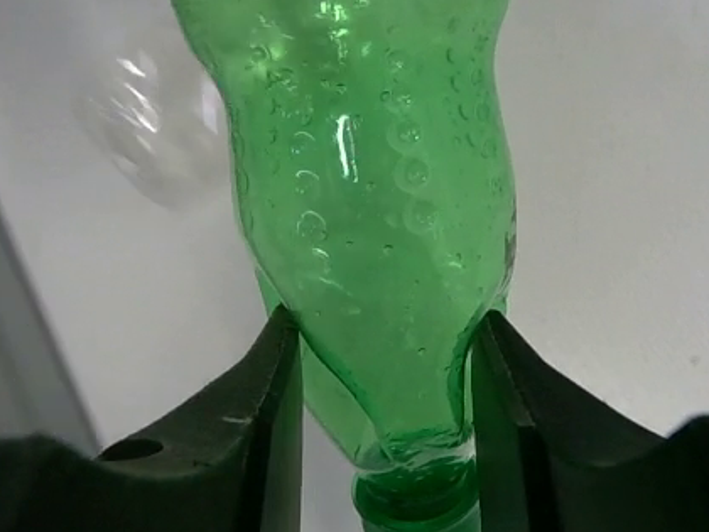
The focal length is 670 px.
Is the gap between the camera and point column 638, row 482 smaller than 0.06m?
Yes.

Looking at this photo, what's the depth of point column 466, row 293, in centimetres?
12.8cm.

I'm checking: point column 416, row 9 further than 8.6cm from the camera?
Yes.

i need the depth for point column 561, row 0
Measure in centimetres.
35.2cm.

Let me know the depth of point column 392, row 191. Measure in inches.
4.8in.

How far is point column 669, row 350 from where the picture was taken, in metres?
0.303m.

